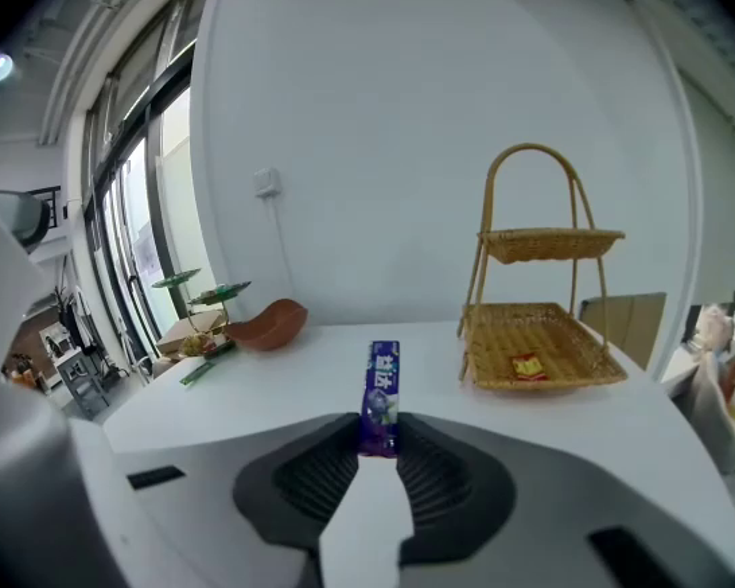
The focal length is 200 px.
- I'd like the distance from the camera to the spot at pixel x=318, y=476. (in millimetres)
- ~64 mm.
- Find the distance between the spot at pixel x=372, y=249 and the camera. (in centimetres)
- ~63.2 cm.
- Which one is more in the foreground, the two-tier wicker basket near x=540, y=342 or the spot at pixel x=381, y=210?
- The two-tier wicker basket near x=540, y=342.
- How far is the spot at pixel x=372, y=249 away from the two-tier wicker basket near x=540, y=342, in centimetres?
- ~50.6 cm.
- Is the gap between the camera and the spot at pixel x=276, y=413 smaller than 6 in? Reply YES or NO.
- NO.
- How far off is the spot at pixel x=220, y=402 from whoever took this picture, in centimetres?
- ~33.7 cm.
